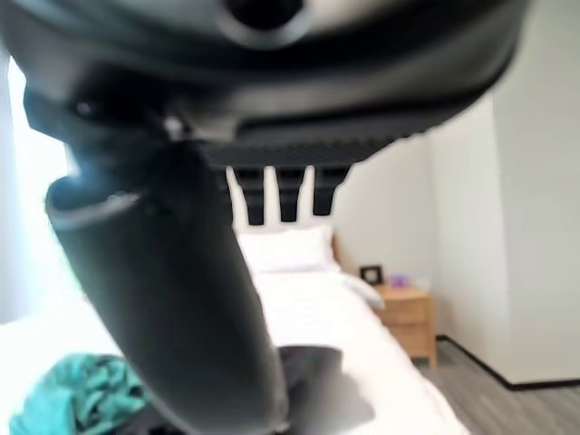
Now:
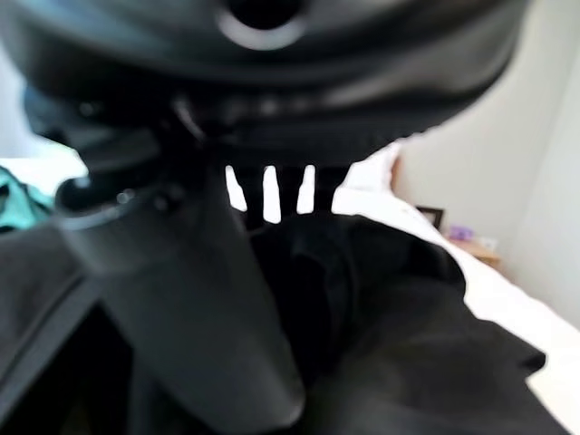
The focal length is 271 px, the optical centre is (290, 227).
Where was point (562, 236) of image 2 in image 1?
[467, 268]
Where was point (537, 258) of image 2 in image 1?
[459, 289]
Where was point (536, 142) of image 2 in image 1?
[427, 200]
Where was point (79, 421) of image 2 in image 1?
out of view
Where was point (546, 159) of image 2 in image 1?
[437, 212]
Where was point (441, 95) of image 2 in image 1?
on the gripper
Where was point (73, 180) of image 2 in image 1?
on the gripper
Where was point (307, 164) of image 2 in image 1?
on the gripper
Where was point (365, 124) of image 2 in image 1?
on the gripper
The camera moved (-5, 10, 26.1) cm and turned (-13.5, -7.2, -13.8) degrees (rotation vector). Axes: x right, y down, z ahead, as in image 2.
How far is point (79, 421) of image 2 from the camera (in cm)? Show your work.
Same point in image 1: out of view, so can't triangulate
Depth ≈ 7.9 cm
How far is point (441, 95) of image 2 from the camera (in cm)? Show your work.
Same point in image 1: it moves with the camera, so can't triangulate
Depth ≈ 5.7 cm
